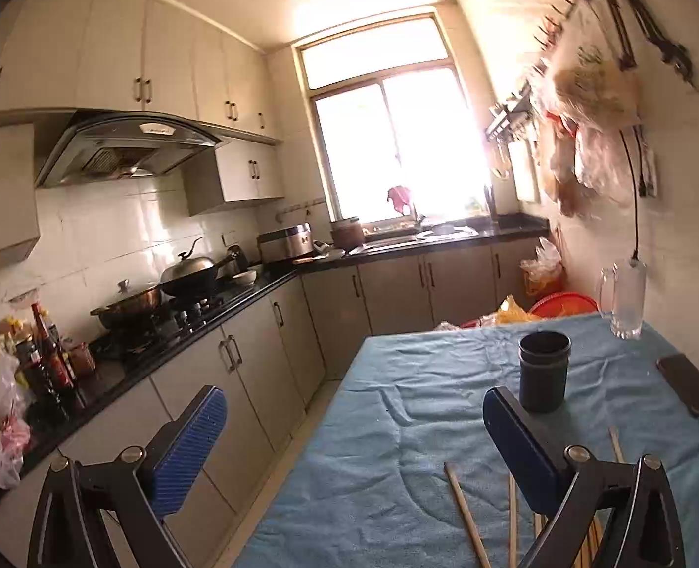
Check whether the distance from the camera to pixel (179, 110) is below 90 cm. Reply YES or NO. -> NO.
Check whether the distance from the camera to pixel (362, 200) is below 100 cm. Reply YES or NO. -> NO.
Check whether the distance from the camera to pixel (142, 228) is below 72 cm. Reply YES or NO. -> NO.
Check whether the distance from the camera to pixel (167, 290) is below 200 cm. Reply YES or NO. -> YES.
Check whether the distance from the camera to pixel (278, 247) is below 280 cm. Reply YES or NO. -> YES.
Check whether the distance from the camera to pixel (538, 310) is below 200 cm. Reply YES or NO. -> YES.
